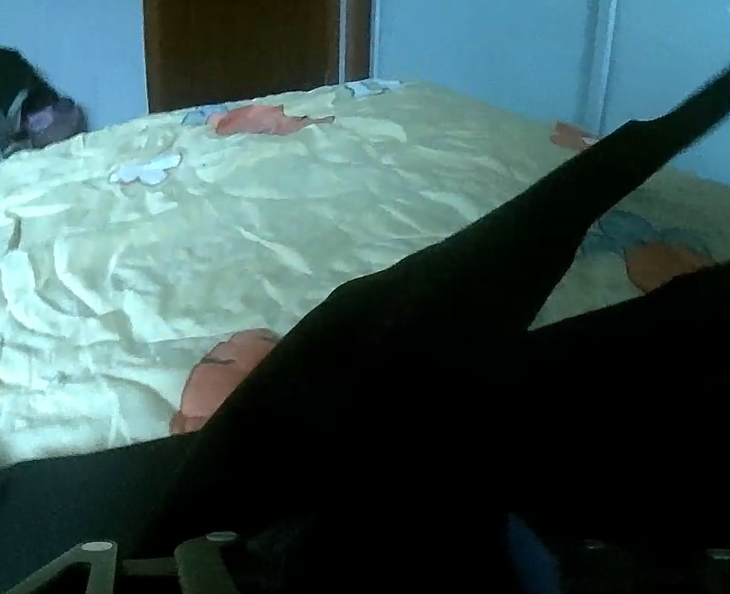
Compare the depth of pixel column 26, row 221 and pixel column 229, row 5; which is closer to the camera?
Pixel column 26, row 221.

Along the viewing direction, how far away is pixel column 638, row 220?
It's about 35.7 cm away.

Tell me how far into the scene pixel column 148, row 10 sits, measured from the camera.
It's 208.3 cm away.

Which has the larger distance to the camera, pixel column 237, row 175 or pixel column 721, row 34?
Pixel column 721, row 34 is the farther one.

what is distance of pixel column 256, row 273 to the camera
Somewhere near 29.2 cm.

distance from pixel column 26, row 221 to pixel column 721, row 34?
Best guess: 87.1 cm.

